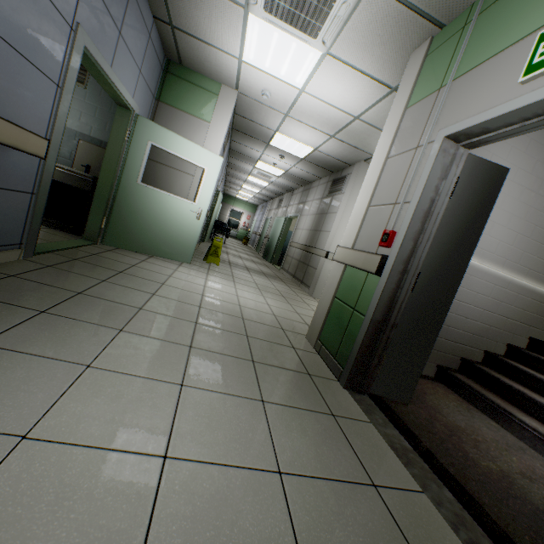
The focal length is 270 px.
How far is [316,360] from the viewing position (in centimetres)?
264

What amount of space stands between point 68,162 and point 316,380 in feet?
17.4

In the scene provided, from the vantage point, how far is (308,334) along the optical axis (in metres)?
3.17

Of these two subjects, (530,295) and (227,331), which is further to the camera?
(530,295)

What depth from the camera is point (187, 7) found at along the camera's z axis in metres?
3.32

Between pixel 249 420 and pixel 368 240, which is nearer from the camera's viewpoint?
pixel 249 420

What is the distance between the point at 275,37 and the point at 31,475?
436cm

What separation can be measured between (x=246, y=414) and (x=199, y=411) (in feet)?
0.88

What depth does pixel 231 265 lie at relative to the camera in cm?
702

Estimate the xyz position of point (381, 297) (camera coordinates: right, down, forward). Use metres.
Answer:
(0.87, 0.20, 2.16)

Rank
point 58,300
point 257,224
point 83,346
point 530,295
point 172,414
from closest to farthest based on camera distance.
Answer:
point 172,414 → point 83,346 → point 58,300 → point 530,295 → point 257,224

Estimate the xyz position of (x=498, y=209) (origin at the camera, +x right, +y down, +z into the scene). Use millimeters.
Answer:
(2643, -729, 3174)

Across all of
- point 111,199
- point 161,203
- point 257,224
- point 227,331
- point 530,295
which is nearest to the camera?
point 227,331

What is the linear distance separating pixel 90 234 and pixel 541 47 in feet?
16.7

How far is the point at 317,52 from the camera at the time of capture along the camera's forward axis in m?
3.32

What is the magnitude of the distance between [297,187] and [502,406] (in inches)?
379

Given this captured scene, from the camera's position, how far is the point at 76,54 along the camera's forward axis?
2.47 metres

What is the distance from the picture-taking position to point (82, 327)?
71.2 inches

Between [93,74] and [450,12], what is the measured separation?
11.9 feet

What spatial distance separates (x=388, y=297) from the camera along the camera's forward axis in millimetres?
2174

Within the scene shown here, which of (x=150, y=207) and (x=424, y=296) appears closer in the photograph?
(x=424, y=296)

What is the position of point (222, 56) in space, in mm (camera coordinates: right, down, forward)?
(-743, -3221, 4066)

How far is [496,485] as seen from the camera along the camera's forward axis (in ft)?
5.44
